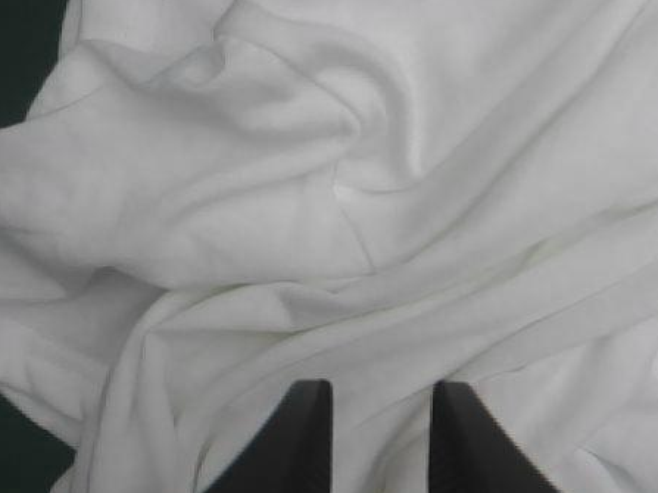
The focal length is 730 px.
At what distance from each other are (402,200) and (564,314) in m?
0.053

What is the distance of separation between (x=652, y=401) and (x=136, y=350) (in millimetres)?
143

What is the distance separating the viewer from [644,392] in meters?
0.194

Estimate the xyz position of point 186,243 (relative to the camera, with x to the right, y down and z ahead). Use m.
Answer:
(-0.041, -0.001, 0.211)

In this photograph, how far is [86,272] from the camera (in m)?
0.214

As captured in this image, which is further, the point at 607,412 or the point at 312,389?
the point at 607,412

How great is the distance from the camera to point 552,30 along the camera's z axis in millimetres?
185

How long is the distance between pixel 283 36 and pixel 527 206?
3.26 inches

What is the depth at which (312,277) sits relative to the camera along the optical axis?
206 millimetres

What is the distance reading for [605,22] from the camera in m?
0.179

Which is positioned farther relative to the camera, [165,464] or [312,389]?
[165,464]

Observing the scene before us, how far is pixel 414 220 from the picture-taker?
0.196 metres

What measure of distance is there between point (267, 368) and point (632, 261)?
102mm

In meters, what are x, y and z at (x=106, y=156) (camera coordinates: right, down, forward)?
(-0.062, -0.025, 0.209)

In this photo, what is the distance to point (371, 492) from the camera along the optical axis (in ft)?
0.621

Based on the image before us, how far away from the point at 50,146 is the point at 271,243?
64mm

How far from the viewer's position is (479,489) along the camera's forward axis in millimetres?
85

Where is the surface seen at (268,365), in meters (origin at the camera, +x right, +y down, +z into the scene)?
(-0.017, 0.033, 0.205)

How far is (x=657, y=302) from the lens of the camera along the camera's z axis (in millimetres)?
182
